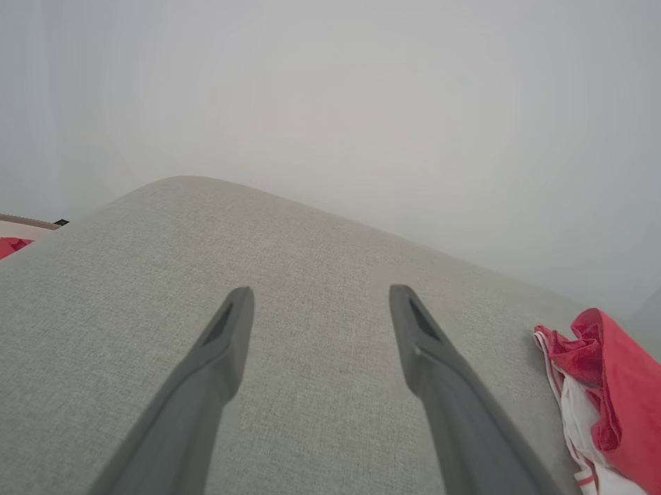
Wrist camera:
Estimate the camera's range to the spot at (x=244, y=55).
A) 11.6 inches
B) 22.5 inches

B

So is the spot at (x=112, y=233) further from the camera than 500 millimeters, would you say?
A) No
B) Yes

A

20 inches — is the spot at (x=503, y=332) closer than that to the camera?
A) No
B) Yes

B

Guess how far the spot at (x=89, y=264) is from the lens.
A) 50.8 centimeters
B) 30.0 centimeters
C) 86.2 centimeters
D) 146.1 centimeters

B

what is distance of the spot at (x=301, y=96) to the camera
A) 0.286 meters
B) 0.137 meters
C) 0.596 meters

C

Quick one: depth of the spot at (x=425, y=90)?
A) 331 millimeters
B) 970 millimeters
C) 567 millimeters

C

